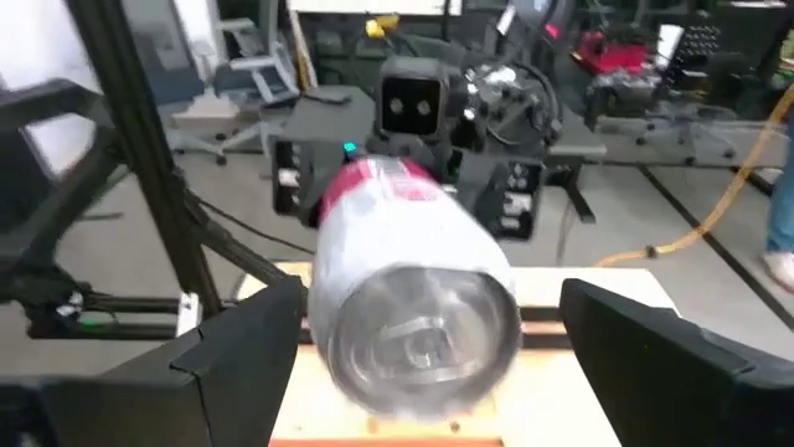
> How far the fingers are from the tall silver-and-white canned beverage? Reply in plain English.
The fingertips are 1.1 cm from the tall silver-and-white canned beverage.
